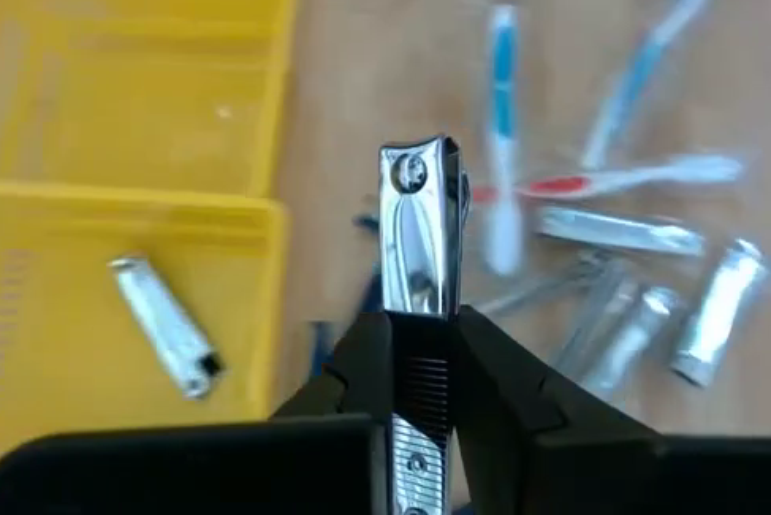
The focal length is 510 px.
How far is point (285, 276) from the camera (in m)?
0.258
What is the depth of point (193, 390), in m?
0.236
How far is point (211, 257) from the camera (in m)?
0.254
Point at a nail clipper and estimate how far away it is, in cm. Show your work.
Location: (167, 325)
Endpoints: (125, 257), (210, 390)
Span in pixels = sqrt((210 - 125)^2 + (390 - 257)^2) = 158 px
Real span: about 7.7 cm
Depth = focal length * real span / span in pixels = 510 * 7.7 / 158 = 24.9 cm
